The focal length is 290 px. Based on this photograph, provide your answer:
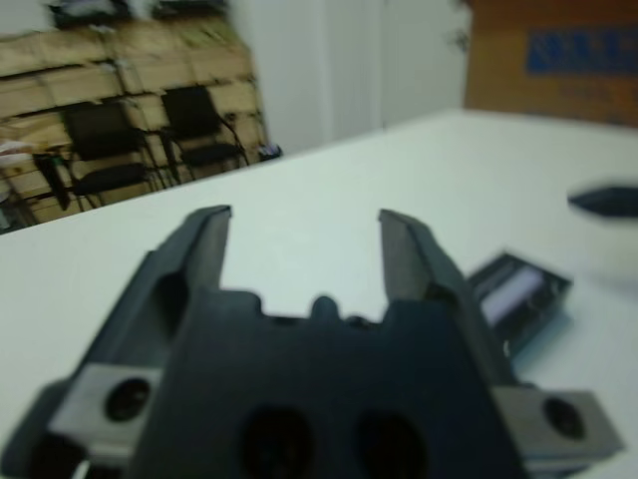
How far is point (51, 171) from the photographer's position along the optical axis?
200.0 centimetres

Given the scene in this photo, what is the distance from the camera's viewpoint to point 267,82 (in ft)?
8.170

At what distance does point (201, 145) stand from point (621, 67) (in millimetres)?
2686

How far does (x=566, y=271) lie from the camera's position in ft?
0.853

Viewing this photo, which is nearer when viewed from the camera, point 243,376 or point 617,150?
point 243,376

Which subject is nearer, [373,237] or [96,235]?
[373,237]

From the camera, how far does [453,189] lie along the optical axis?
1.469 ft

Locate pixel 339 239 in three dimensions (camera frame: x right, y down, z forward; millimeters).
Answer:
(43, -2, 360)

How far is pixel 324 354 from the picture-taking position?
0.157 ft

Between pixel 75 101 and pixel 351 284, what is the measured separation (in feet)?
9.693

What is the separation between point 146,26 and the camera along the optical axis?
7.382ft

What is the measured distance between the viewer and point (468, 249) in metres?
0.307

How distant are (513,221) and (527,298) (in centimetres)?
17.7

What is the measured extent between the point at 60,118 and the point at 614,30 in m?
3.464

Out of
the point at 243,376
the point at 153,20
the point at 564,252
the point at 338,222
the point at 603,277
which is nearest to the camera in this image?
the point at 243,376

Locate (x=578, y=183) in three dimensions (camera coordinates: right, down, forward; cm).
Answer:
(39.1, -8.3, 41.1)

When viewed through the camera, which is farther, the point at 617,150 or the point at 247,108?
the point at 247,108

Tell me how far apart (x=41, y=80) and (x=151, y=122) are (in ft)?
2.590

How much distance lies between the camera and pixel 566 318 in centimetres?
21.7

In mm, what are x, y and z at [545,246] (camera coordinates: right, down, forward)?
(244, 6, 294)

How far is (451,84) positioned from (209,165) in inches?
79.09

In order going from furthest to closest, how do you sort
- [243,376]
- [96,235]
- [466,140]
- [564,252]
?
[466,140], [96,235], [564,252], [243,376]

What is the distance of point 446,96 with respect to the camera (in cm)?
220.6
